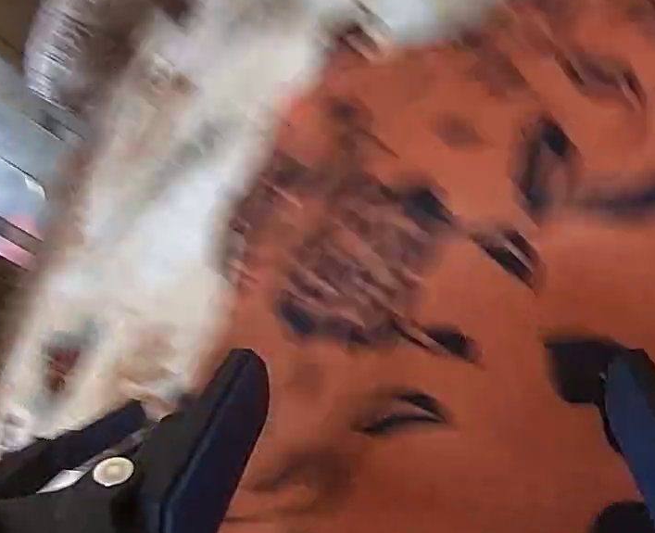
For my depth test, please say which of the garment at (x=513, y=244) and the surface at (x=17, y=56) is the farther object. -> Looks like the surface at (x=17, y=56).
